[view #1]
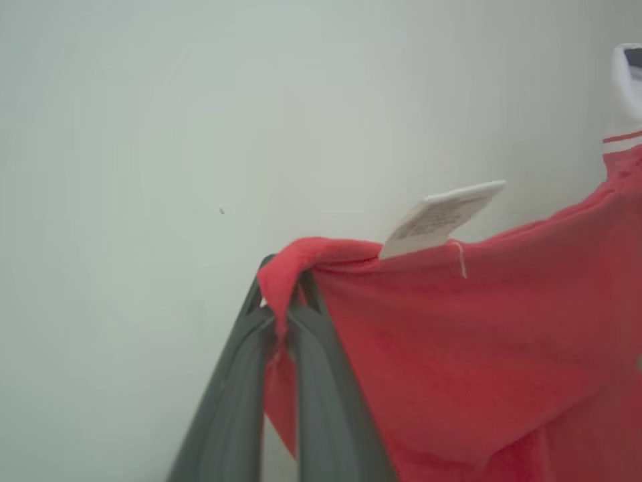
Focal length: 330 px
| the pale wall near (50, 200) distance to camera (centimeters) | 34 |
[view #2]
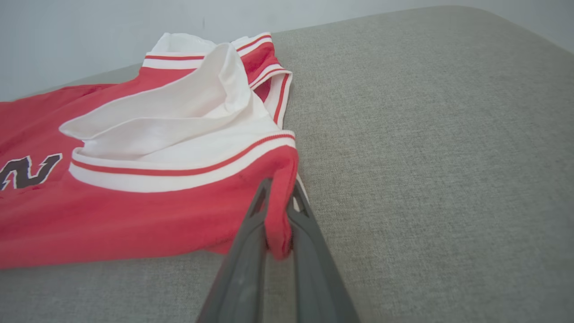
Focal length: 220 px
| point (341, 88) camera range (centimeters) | 19 |
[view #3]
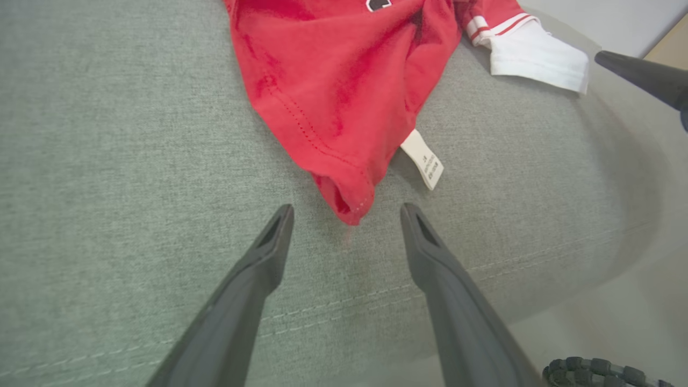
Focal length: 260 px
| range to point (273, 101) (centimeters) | 14 |
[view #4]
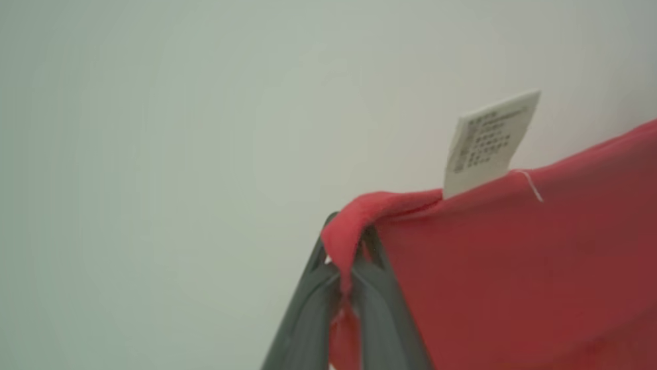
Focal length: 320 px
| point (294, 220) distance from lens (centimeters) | 27 |
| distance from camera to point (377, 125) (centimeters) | 41 |
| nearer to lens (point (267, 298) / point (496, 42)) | point (267, 298) |
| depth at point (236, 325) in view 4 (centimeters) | 25 |
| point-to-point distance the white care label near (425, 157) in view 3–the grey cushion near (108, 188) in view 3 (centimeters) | 16 |
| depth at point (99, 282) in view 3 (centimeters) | 10 |
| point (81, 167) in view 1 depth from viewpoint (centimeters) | 35 |
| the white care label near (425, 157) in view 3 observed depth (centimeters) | 16 |
